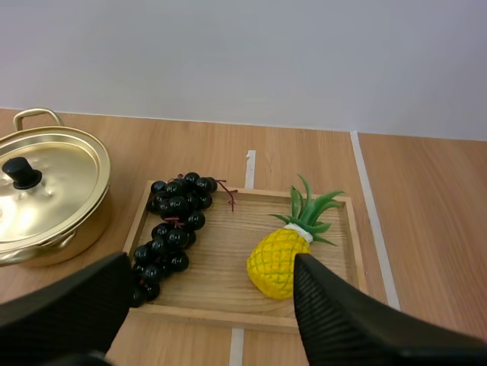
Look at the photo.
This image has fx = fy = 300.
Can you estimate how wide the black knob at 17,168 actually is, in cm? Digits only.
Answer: 2.2
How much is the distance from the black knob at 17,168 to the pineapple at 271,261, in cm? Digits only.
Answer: 26.5
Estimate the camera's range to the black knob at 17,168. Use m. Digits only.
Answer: 0.291
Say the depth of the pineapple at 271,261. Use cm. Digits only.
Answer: 27.3
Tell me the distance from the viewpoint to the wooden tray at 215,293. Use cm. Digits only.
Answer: 31.1
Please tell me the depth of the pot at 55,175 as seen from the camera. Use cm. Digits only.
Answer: 31.7
